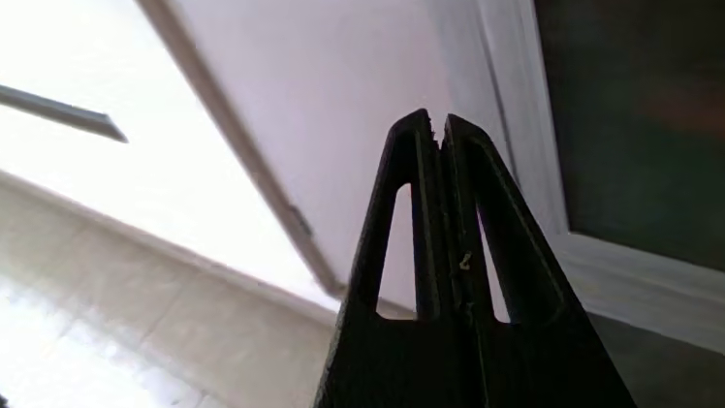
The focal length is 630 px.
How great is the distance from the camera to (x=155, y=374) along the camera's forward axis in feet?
5.92

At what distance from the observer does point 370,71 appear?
81.1cm

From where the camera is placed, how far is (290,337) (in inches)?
67.77

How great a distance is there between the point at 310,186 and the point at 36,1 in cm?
59.9

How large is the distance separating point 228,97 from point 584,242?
75.9 cm

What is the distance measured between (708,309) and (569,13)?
263 mm

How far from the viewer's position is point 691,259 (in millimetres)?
431

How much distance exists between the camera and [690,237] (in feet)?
1.37

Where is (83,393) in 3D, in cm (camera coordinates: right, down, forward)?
(-78.8, 53.3, 185.0)

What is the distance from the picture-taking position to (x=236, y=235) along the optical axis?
5.007 feet

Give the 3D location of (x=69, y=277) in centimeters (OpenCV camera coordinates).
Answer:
(-98.8, 24.4, 217.5)

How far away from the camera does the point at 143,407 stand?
5.740 feet

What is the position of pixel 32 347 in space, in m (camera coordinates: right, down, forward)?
(-1.031, 0.444, 2.036)

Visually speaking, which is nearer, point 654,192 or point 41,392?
point 654,192

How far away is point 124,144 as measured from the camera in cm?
146.7

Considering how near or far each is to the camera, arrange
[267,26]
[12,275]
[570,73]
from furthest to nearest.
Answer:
[12,275] > [267,26] > [570,73]

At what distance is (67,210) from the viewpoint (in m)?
2.42

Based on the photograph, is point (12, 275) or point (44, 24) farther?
point (12, 275)

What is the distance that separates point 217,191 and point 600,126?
3.547 ft

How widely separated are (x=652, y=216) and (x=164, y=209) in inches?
57.66

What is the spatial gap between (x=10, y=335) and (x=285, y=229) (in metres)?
1.29

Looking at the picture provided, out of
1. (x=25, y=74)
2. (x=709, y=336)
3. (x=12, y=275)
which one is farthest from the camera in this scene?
(x=12, y=275)

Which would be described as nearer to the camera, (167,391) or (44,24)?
(44,24)
